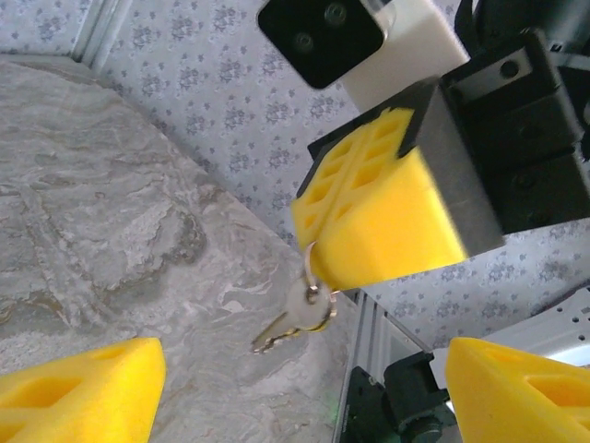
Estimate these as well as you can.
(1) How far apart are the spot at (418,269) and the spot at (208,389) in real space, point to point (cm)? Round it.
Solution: 37 centimetres.
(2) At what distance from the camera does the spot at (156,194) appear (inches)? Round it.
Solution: 22 inches.
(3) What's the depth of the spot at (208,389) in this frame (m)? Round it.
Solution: 0.40 metres.
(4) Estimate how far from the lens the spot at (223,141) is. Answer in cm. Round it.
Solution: 73 centimetres.
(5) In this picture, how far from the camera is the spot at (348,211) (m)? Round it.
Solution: 0.10 metres.
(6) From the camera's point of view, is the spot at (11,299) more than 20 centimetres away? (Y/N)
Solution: Y.
